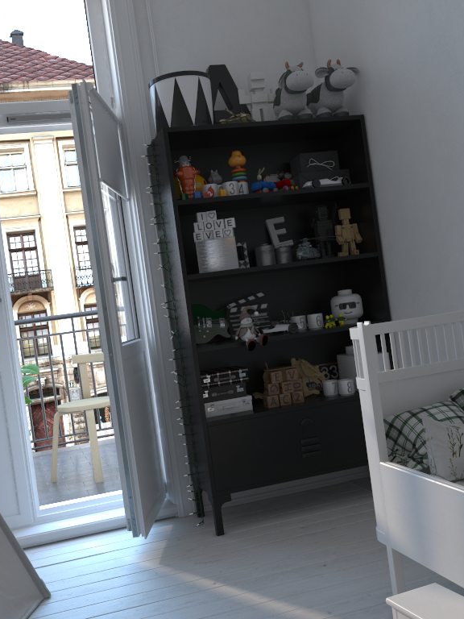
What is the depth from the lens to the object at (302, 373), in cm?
325.6
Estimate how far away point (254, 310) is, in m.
3.225
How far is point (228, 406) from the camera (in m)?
3.096
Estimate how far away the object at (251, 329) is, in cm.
296.9
